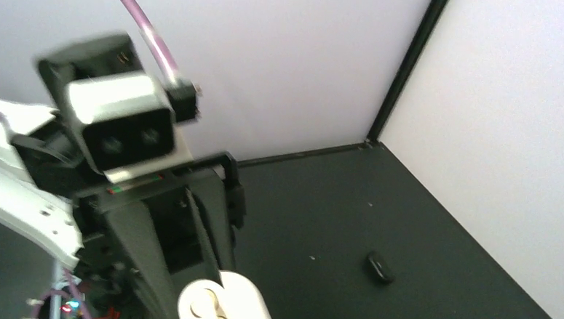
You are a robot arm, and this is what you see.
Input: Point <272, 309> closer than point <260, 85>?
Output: yes
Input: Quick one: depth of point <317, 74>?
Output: 0.778 m
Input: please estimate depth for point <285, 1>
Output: 0.620 m
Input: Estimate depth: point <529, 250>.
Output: 0.661 m
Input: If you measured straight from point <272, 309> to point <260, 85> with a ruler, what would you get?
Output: 0.474 m
